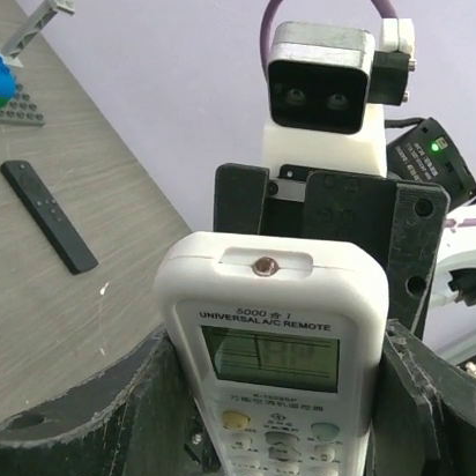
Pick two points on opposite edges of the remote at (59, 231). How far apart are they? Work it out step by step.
Actual span ≈ 15.2 cm
Edge pixels: (11, 161), (87, 271)
Span in pixels = sqrt((87 - 11)^2 + (271 - 161)^2) = 134 px
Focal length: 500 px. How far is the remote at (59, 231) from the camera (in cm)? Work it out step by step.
Depth = focal length * actual span / span in pixels = 500 * 15.2 / 134 = 56.7 cm
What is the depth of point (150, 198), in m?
0.809
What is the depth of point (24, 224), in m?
0.547
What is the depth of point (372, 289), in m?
0.096
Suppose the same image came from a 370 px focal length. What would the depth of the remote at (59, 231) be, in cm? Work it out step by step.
Depth = focal length * actual span / span in pixels = 370 * 15.2 / 134 = 42.0 cm
